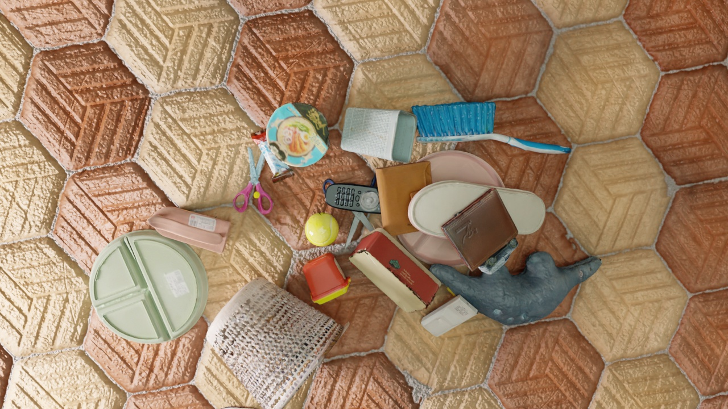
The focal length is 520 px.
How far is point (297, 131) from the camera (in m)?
0.89
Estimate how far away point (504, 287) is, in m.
0.97
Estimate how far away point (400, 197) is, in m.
0.97
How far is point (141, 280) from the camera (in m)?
1.00
